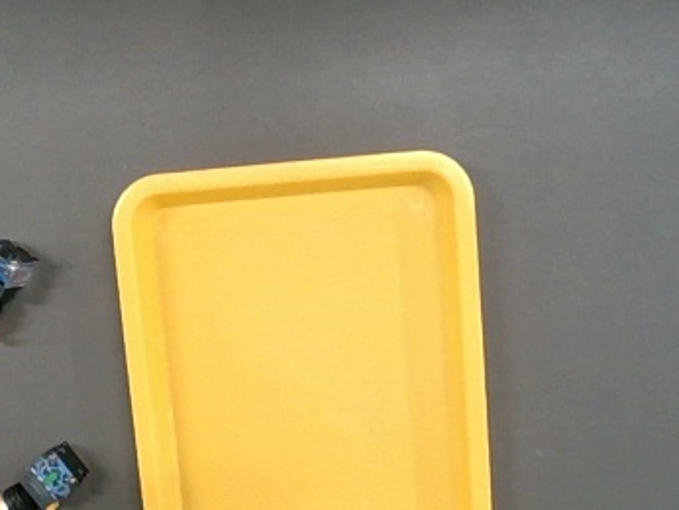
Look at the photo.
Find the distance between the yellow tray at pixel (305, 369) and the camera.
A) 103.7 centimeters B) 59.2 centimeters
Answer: B) 59.2 centimeters
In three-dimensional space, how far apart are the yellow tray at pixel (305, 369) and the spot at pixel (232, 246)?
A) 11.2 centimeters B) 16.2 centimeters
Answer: A) 11.2 centimeters
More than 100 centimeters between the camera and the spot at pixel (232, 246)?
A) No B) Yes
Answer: A) No
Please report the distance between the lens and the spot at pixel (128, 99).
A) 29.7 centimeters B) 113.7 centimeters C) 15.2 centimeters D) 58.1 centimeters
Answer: D) 58.1 centimeters
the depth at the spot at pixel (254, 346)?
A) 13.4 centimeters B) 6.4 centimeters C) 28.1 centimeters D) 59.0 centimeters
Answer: D) 59.0 centimeters
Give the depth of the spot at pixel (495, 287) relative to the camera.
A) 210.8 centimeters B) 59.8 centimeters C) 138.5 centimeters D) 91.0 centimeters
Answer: B) 59.8 centimeters
